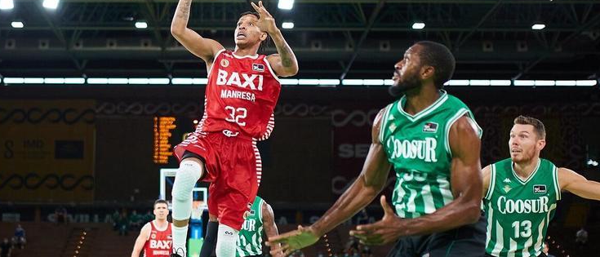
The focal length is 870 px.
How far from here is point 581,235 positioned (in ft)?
129

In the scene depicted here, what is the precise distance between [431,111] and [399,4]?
1109 inches

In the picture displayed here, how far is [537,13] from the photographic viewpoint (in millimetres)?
32380

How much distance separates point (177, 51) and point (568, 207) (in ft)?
65.6

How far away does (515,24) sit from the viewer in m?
31.8

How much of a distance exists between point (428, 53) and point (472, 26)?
27.6 metres

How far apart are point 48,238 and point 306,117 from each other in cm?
1349

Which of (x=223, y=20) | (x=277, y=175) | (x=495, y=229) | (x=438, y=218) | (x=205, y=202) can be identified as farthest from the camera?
(x=277, y=175)

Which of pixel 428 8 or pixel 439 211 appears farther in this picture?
pixel 428 8

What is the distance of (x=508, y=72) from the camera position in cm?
4210

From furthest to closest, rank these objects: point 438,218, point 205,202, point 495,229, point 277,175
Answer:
point 277,175 → point 205,202 → point 495,229 → point 438,218

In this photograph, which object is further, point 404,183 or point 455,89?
point 455,89

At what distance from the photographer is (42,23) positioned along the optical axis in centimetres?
3442

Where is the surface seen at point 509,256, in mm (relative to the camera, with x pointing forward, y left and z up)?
(7217, -1707, -1047)

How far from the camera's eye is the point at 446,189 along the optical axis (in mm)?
5287

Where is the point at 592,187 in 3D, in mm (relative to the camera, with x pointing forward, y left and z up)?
(7108, -2325, -470)

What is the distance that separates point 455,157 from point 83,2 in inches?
1111

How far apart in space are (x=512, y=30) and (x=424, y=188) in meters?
29.0

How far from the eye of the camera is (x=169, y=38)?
35.2 meters

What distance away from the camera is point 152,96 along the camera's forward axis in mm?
42588

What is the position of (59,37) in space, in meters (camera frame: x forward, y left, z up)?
(33.60, 9.48, 3.61)

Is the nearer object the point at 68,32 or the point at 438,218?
the point at 438,218

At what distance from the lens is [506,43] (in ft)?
118
